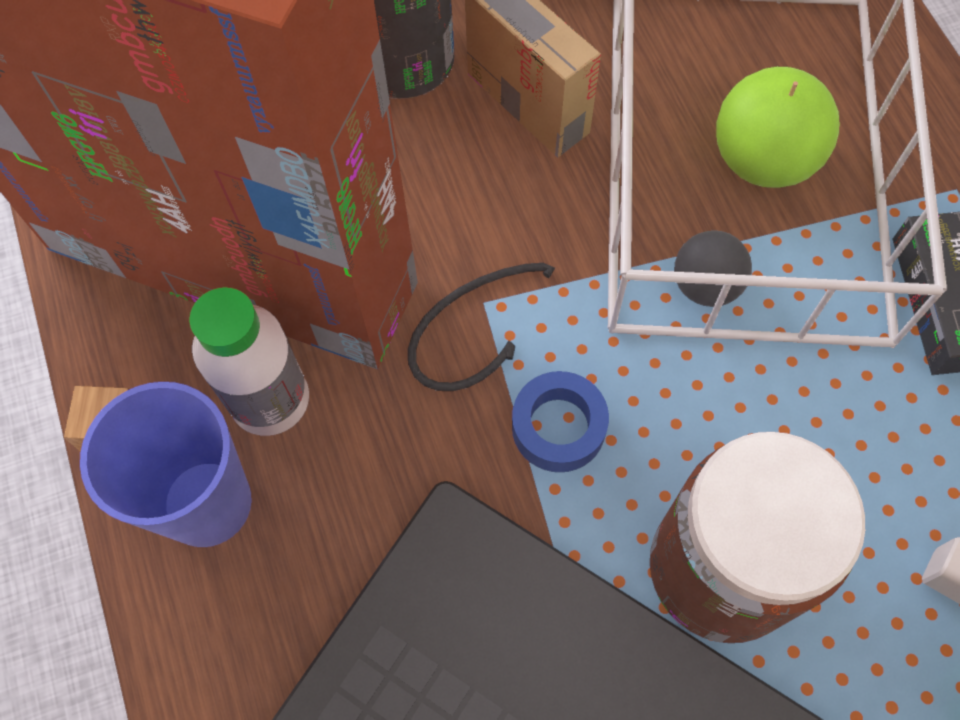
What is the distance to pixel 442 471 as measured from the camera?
0.571 metres

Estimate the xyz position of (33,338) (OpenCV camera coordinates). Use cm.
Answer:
(-60.5, -2.9, 142.3)

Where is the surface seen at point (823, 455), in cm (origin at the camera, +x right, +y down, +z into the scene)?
(14.6, 4.1, 44.8)

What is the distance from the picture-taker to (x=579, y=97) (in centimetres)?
60.3

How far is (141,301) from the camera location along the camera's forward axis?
2.010ft

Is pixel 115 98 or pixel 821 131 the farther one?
pixel 821 131

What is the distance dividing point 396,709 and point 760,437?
0.723ft

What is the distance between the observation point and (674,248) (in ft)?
2.036

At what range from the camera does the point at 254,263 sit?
51.8cm

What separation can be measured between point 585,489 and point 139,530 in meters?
0.240

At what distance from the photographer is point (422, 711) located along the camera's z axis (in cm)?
51.2

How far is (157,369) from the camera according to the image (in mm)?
596

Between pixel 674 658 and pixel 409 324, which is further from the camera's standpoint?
pixel 409 324

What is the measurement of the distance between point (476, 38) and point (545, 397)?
0.222m

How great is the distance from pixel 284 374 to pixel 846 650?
31.7cm

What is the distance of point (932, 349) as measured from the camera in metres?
0.581
